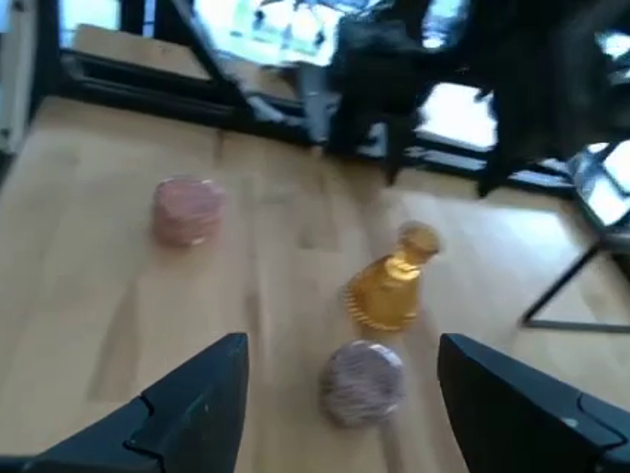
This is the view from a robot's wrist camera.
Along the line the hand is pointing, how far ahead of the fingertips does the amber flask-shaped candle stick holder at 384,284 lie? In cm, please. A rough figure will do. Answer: About 31 cm.
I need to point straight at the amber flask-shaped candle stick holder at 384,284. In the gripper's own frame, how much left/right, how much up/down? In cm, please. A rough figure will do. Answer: 6 cm to the right / 11 cm down.
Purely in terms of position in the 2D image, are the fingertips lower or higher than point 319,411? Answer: Higher.
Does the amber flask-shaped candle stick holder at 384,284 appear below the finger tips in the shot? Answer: No.
